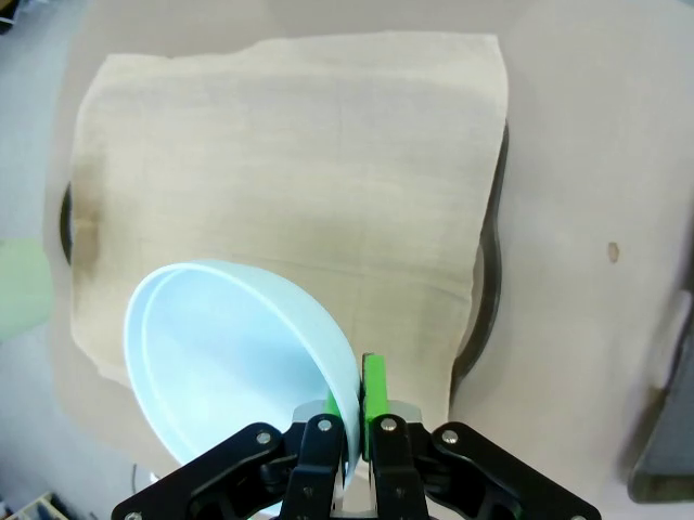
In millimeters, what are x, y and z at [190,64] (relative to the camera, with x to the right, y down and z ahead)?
(-137, -176, 291)

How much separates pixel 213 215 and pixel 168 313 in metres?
0.172

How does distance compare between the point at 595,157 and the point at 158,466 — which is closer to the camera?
the point at 595,157

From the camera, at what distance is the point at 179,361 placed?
169mm

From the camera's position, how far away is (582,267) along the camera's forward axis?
254 millimetres

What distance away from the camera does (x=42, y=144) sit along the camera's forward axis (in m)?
0.403

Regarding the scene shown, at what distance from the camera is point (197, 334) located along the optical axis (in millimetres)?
165

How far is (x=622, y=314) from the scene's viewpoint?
24.9cm

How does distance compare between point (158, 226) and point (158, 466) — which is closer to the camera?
point (158, 226)

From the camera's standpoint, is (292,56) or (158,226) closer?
(292,56)

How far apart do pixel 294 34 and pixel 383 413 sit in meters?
0.299

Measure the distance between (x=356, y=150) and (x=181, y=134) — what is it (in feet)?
0.527

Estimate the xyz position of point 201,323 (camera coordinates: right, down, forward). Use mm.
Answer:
(-65, 25, 164)

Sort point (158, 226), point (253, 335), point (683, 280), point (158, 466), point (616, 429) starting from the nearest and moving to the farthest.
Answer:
point (253, 335) → point (683, 280) → point (616, 429) → point (158, 226) → point (158, 466)

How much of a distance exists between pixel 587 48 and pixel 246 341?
308mm

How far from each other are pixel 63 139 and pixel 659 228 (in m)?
0.613

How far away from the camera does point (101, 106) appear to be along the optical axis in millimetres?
322

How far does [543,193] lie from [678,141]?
0.131m

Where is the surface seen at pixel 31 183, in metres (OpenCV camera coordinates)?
(-0.446, -0.117, 0.418)

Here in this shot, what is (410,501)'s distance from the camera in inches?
2.92

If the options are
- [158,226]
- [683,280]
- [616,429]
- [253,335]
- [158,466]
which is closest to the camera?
[253,335]

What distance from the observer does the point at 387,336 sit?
290mm

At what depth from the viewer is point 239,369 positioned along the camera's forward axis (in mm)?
172
